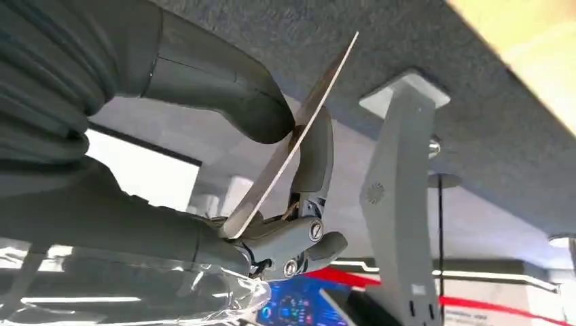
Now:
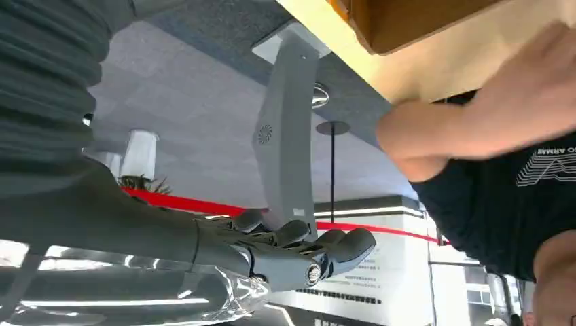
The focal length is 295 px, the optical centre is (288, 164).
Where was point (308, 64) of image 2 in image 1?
[424, 117]
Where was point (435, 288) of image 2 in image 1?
out of view
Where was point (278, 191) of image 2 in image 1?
[393, 263]
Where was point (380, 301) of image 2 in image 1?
out of view
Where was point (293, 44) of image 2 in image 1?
[406, 96]
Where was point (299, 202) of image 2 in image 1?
[418, 277]
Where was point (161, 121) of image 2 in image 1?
[260, 169]
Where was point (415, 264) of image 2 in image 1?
out of view
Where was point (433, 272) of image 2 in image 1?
out of view
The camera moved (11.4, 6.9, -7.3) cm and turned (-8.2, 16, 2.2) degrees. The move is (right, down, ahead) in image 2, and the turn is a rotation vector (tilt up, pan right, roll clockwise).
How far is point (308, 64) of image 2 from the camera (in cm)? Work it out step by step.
Match in image 1: (424, 117)
Lens distortion: small
Without the rotation = (424, 117) rotated by (8.2, -16, -2.2) degrees = (334, 74)
Disparity in x = 334 - 308 = 26 px
Pixels from centre = 334 - 288 = 46 px
Depth = (focal length * move right - pixels from centre * move ahead) / disparity = (295 * 11.4 - 46 * (-7.3)) / 26 = (3363 - (-335.8)) / 26 = 3698.8 / 26 = 142.3 cm
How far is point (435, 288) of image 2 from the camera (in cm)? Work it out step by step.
Match in image 1: out of view, so can't triangulate
Depth by eye: about 519.0 cm
